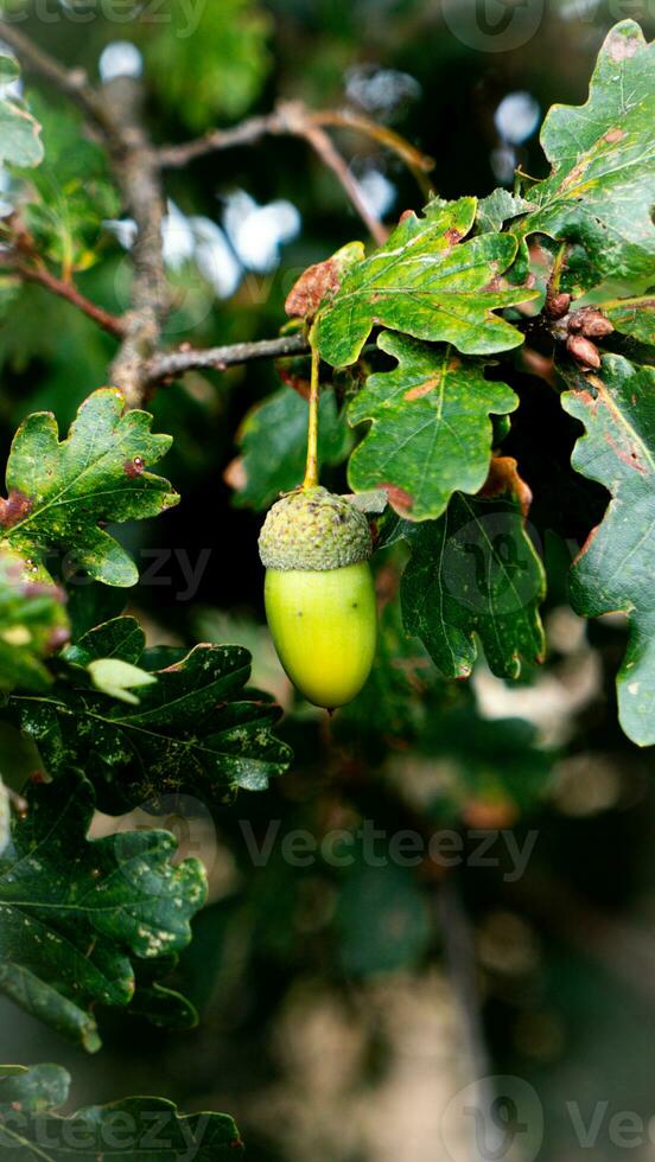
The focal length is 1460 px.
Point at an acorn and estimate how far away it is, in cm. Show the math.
Pixel: (320, 594)
Edges: (309, 487), (332, 708)
Size in pixels = sqrt((332 - 309)^2 + (708 - 487)^2) = 222 px
Physical size ≈ 3.0 cm
Depth = focal length * physical size / size in pixels = 1460 * 3.0 / 222 = 19.7 cm
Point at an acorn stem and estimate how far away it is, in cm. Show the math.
Pixel: (312, 423)
Edges: (311, 487), (312, 336)
Size in pixels = sqrt((312 - 311)^2 + (487 - 336)^2) = 151 px
Physical size ≈ 2.1 cm
Depth = focal length * physical size / size in pixels = 1460 * 2.1 / 151 = 20.3 cm
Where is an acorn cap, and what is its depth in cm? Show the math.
Pixel: (313, 532)
Edges: (260, 535), (369, 530)
Size in pixels = sqrt((369 - 260)^2 + (535 - 530)^2) = 109 px
Physical size ≈ 1.5 cm
Depth = focal length * physical size / size in pixels = 1460 * 1.5 / 109 = 20.1 cm
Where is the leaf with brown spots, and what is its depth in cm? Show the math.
Pixel: (160, 726)
Edges: (8, 707), (288, 749)
Size in pixels = sqrt((288 - 8)^2 + (749 - 707)^2) = 283 px
Physical size ≈ 3.9 cm
Depth = focal length * physical size / size in pixels = 1460 * 3.9 / 283 = 20.1 cm
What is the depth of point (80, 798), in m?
0.196
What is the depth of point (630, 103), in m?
0.198
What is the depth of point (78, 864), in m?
0.196
